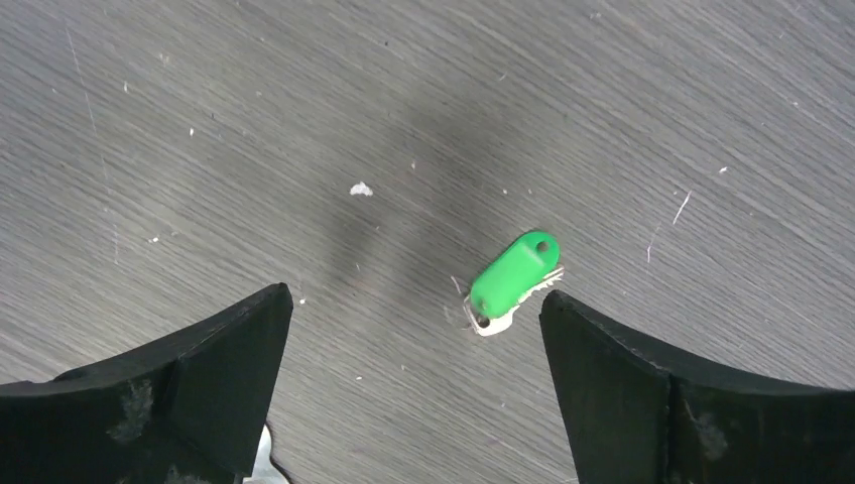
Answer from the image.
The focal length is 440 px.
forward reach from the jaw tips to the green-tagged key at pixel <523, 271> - 1.7 inches
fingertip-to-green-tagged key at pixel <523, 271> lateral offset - 2.1 inches right
